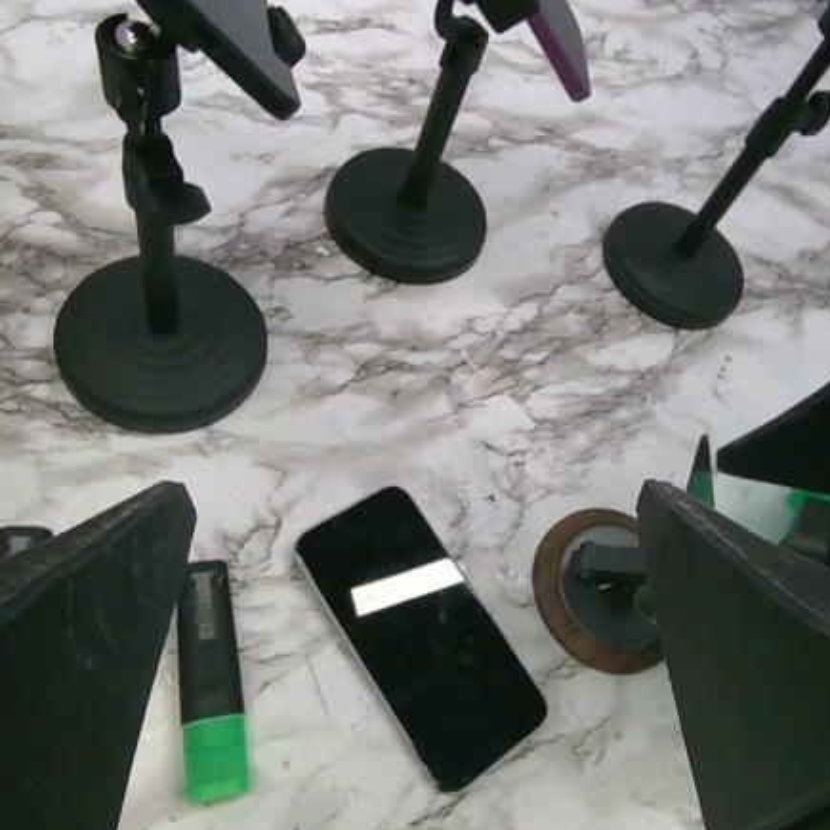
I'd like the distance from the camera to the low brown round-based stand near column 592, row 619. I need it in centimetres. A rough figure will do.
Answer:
40 cm from the camera.
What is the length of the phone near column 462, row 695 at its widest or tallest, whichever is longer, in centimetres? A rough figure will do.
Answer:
That's around 14 cm.
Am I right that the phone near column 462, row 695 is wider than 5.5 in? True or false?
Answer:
False
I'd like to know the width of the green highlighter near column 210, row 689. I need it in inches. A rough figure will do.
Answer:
Best guess: 1 in.
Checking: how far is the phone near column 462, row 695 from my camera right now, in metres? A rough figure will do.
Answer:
About 0.37 m.
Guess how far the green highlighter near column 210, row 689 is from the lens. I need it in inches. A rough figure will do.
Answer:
About 13 in.
